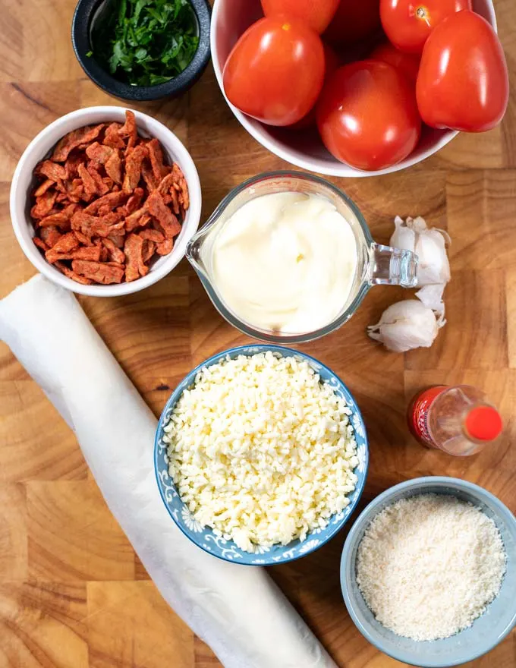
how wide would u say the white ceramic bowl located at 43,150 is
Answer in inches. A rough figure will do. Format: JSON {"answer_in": 4}
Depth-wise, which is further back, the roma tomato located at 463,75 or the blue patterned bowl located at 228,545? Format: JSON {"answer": "blue patterned bowl"}
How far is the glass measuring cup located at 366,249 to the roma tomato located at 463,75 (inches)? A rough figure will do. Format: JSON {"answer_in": 5}
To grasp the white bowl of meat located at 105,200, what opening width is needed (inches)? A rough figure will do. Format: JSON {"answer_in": 4}
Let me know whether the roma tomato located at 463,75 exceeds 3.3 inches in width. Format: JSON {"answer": false}
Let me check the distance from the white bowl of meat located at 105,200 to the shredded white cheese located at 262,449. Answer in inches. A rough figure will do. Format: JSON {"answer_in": 7}
